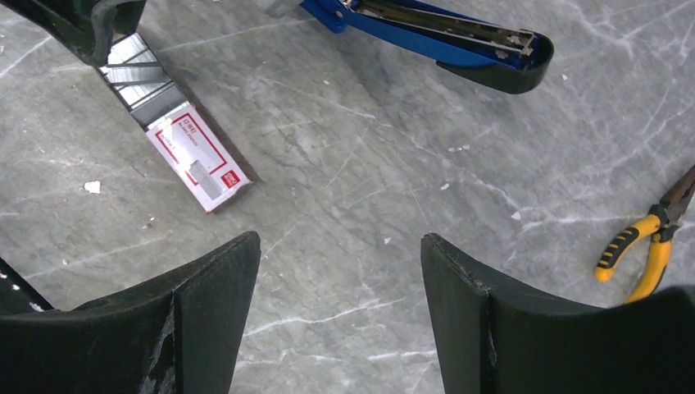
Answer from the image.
The range from the camera to pixel (474, 111) is 30 centimeters.
The range from the camera to pixel (554, 203) is 33 centimeters.
Going straight from pixel (308, 119) to pixel (554, 203) covers 23 centimeters.
The distance from the camera to pixel (358, 284) comes out to 29 centimeters.
The z-distance from the camera to pixel (280, 137) is 27 centimeters.
Measured from the camera, pixel (308, 119) is 27 centimeters away.
Pixel (103, 149) and pixel (280, 137) are 12 centimeters apart.
Pixel (168, 222) lies at roughly 26 centimeters from the camera.
